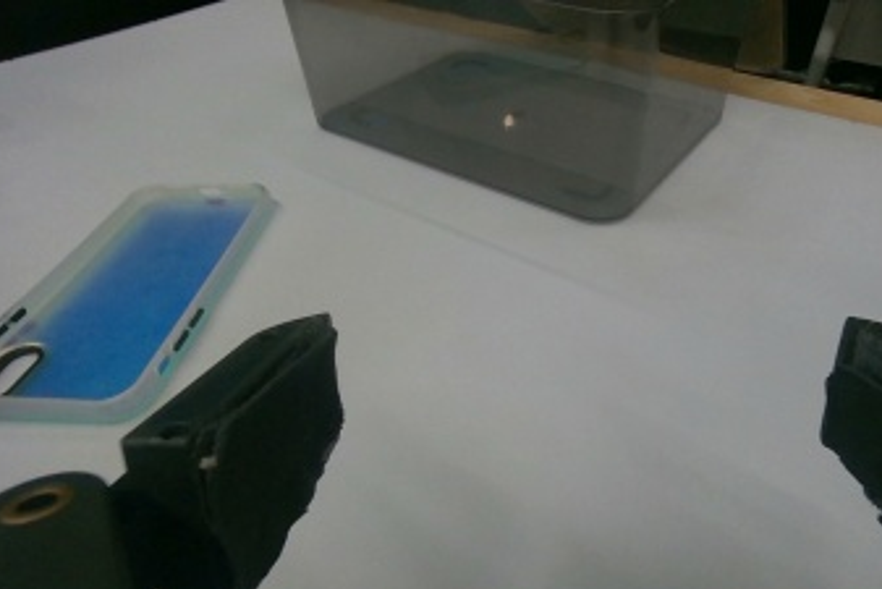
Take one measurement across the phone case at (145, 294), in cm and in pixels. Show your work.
Physical span ≈ 15.4 cm
Edges: (12, 418), (261, 186)
Span in the image = √((261 - 12)² + (418 - 186)²) = 340 px
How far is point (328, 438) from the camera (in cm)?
8.6
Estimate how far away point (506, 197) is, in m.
0.302
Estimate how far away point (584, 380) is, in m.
0.212
